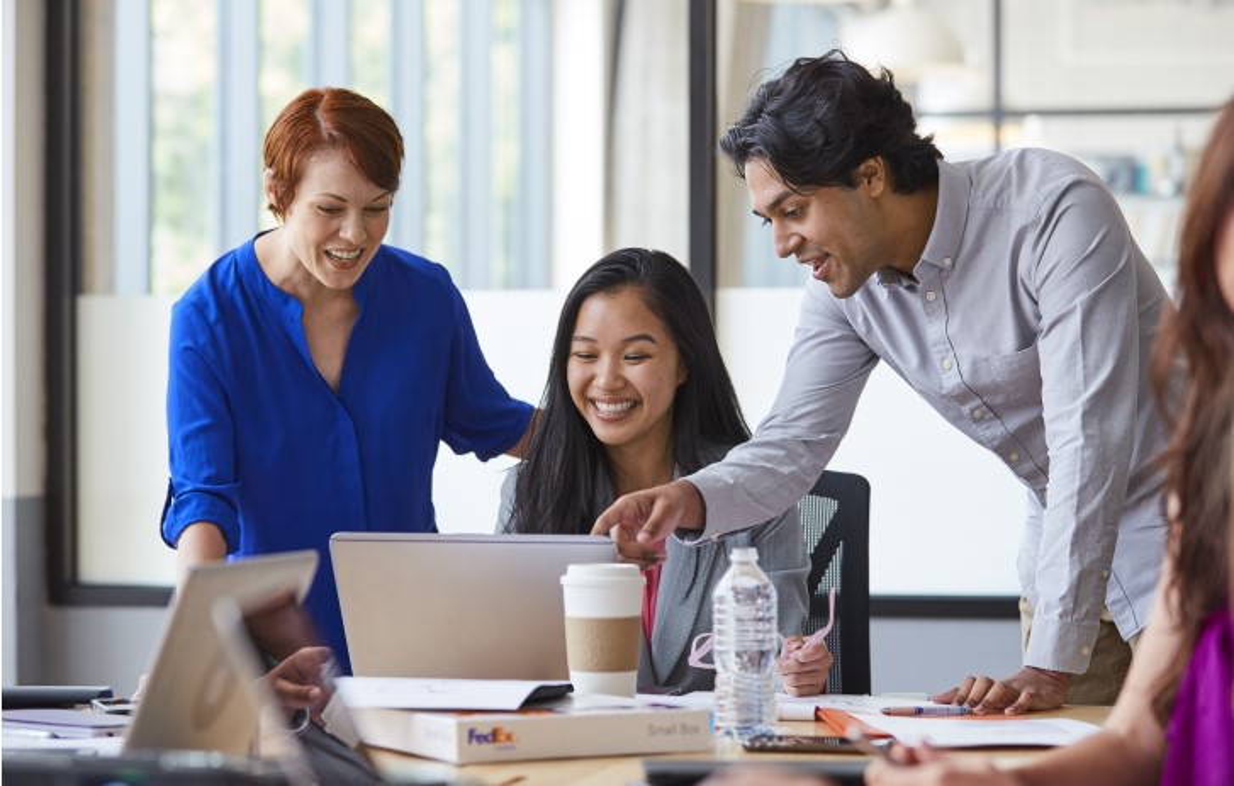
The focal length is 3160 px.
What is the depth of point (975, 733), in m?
3.318
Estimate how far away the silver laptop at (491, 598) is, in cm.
346.3
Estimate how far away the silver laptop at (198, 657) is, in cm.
281.6
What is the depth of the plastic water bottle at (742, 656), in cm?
342.2
